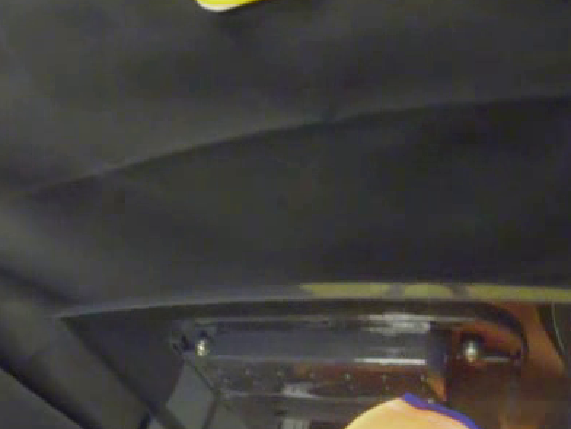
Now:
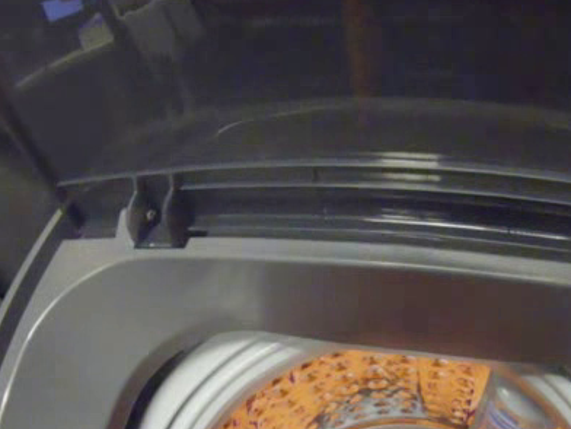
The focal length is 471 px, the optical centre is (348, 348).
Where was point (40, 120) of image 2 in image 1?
[175, 418]
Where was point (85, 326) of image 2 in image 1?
out of view
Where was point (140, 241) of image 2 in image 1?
out of view
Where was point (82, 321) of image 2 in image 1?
out of view
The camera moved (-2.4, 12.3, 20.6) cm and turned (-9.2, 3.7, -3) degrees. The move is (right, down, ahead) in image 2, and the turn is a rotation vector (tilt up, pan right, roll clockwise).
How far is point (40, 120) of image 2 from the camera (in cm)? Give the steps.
Same point in image 1: (175, 418)
Lens distortion: too large to triangulate
Estimated depth ≈ 15.9 cm
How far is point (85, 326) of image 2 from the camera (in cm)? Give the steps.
Same point in image 1: out of view, so can't triangulate
Estimated depth ≈ 21.3 cm
